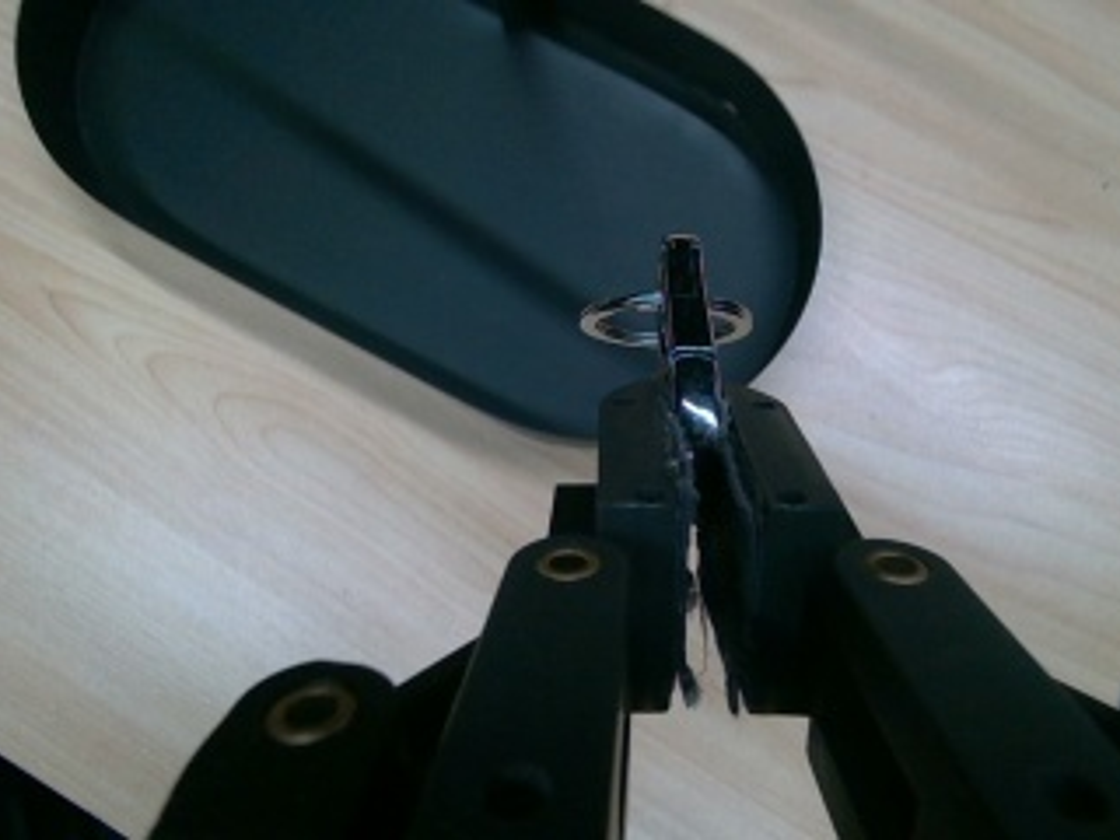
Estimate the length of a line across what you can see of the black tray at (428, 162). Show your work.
Real span: about 25.7 cm
Opposite edges: (127, 218), (817, 218)
Span in the image = 817 - 127 = 690 px
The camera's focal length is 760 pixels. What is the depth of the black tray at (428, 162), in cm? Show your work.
Depth = focal length * real span / span in the image = 760 * 25.7 / 690 = 28.3 cm
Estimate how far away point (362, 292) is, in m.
0.280
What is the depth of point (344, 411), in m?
0.276
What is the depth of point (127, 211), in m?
0.282
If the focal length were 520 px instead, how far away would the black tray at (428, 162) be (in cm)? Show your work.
Depth = focal length * real span / span in the image = 520 * 25.7 / 690 = 19.4 cm
